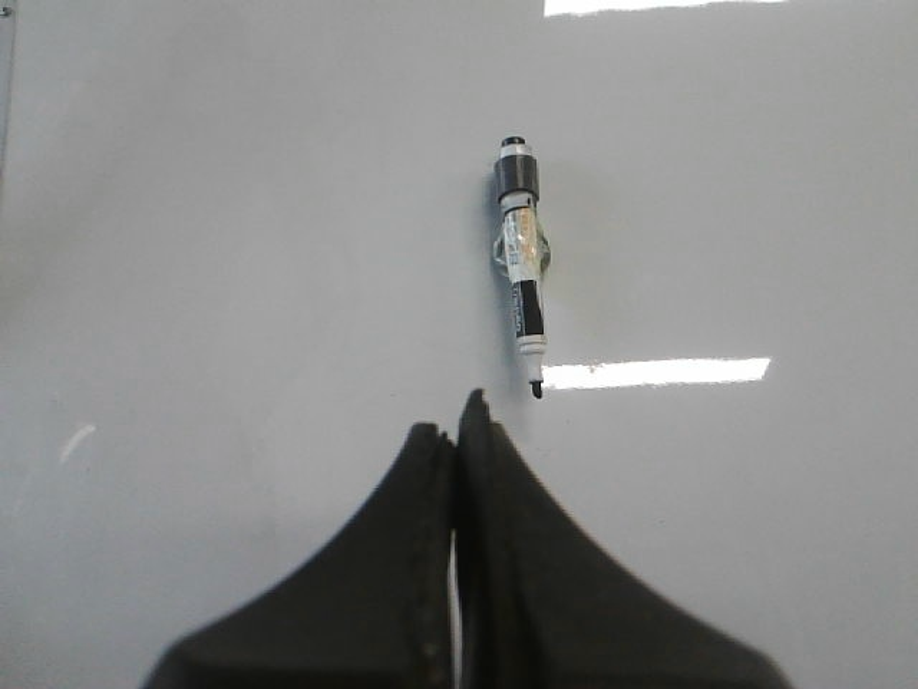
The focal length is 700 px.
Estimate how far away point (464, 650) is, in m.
0.104
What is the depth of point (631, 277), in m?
0.375
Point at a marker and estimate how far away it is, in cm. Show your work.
Pixel: (521, 247)
Edge pixels: (522, 138), (522, 358)
Size in pixels = 358 − 138 = 220 px
True size ≈ 11.3 cm
Distance = focal length × true size ÷ size in pixels = 700 × 11.3 ÷ 220 = 36.0 cm
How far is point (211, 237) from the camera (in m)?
0.391
